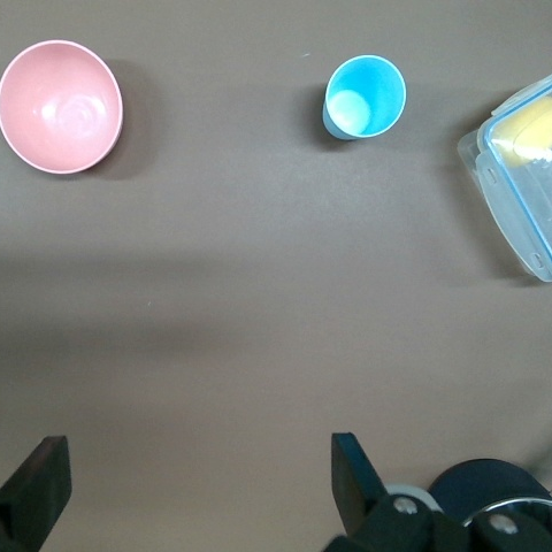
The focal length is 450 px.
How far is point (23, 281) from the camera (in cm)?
54.5
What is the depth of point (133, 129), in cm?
51.4
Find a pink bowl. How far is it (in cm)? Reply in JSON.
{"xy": [59, 106], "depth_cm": 49.8}
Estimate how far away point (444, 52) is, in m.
0.493
